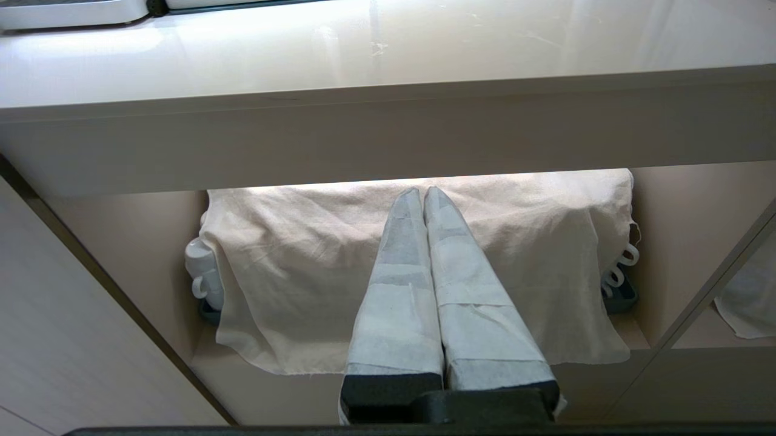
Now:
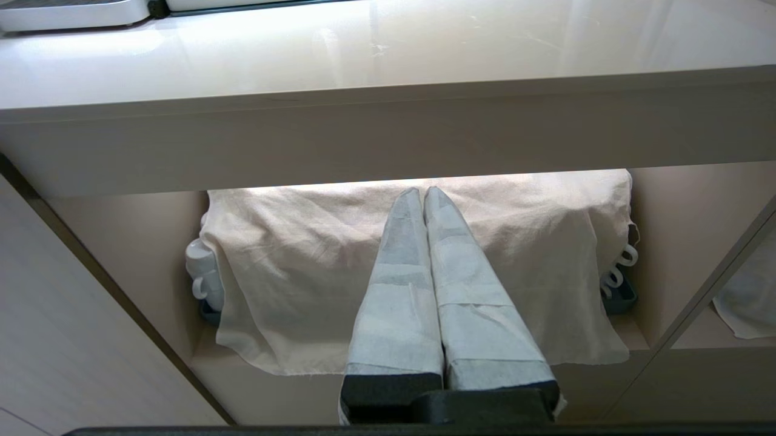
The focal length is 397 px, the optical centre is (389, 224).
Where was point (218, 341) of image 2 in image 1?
[218, 341]
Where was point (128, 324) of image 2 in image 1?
[128, 324]
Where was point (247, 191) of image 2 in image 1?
[247, 190]
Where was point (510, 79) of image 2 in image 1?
[511, 77]
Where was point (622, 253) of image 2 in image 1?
[623, 252]
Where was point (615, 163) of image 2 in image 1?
[617, 162]
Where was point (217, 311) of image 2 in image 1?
[217, 310]
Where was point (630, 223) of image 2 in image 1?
[632, 222]
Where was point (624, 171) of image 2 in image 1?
[626, 170]
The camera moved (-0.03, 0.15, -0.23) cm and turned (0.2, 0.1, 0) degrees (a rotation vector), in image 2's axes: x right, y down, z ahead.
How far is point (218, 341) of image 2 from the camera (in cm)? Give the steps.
Match in image 1: (218, 341)
Lens distortion: small
Without the rotation = (218, 341) rotated by (-0.2, -0.1, 0) degrees = (217, 343)
Shift in y = 343 - 341 = 2 px, too small to triangulate
Depth ≈ 68.4 cm
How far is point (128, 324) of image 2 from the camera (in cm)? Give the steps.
Match in image 1: (128, 324)
Lens distortion: small
Without the rotation = (128, 324) rotated by (-0.2, -0.1, 0) degrees = (127, 326)
Shift in y = 326 - 324 = 2 px, too small to triangulate
Depth ≈ 56.8 cm
